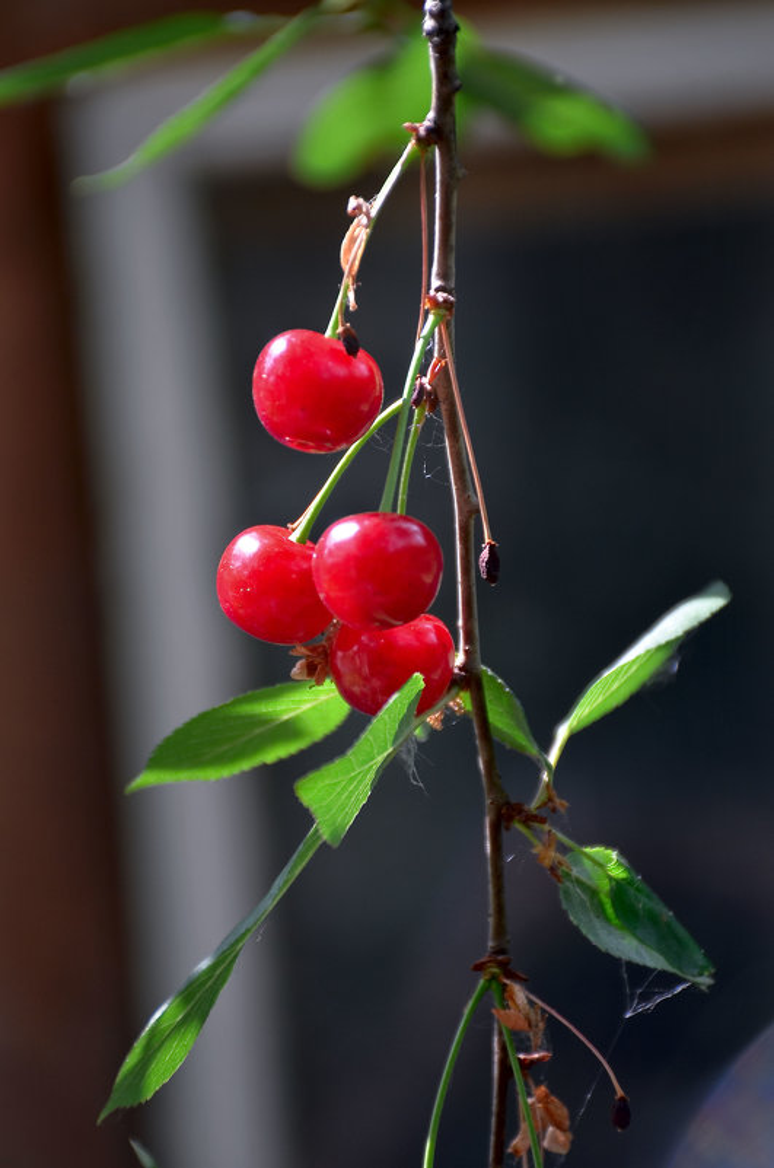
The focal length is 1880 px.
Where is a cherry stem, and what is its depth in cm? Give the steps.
Pixel: (465, 432)
Edges: (442, 321), (491, 543)
Size in pixels = sqrt((491 - 442)^2 + (543 - 321)^2) = 227 px
Actual size: about 3.1 cm
Distance from the camera = focal length * actual size / size in pixels = 1880 * 3.1 / 227 = 25.7 cm
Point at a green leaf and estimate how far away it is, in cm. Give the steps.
Pixel: (196, 999)
Edges: (99, 1122), (318, 833)
Size in pixels = sqrt((318 - 99)^2 + (1122 - 833)^2) = 363 px
Actual size: about 5.3 cm
Distance from the camera = focal length * actual size / size in pixels = 1880 * 5.3 / 363 = 27.4 cm
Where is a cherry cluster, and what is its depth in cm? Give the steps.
Pixel: (349, 556)
Edges: (290, 331), (375, 710)
Size in pixels = sqrt((375 - 290)^2 + (710 - 331)^2) = 388 px
Actual size: about 5.7 cm
Distance from the camera = focal length * actual size / size in pixels = 1880 * 5.7 / 388 = 27.6 cm
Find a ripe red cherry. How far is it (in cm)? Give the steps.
Pixel: (378, 569)
Edges: (312, 572), (442, 565)
Size in pixels = sqrt((442 - 312)^2 + (572 - 565)^2) = 130 px
Actual size: about 1.8 cm
Distance from the camera = focal length * actual size / size in pixels = 1880 * 1.8 / 130 = 26.0 cm
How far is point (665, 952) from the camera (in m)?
0.270
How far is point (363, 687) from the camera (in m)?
0.275
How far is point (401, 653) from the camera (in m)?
0.270
